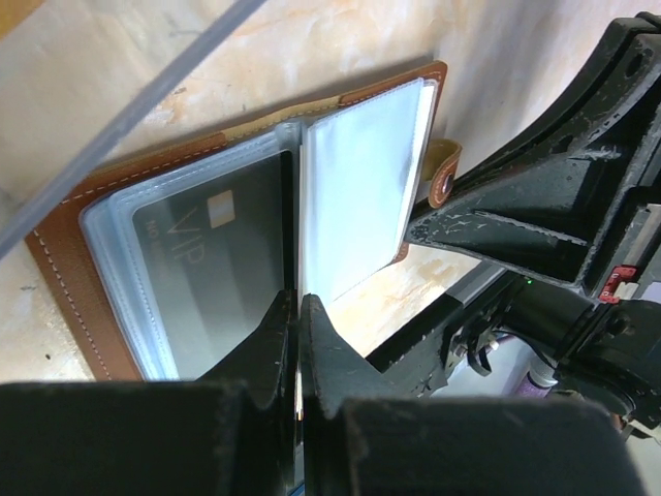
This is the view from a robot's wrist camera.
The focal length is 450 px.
The camera is separated from the surface at (x=514, y=52) by twenty-three centimetres.
A string stretched from the surface at (x=356, y=234) to the black card seen at (x=205, y=259) would measure seven centimetres.
The picture puts the surface at (x=211, y=202) at a depth of thirteen centimetres.
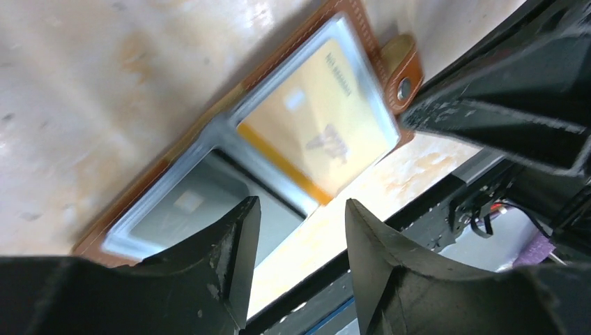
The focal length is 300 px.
The camera is separated from the surface at (x=507, y=295) by four centimetres.
A string stretched from the surface at (x=523, y=259) to the tan-yellow card seen at (x=316, y=133) would measure seventy-nine centimetres.
The picture puts the tan-yellow card seen at (x=316, y=133) at a depth of fifteen centimetres.
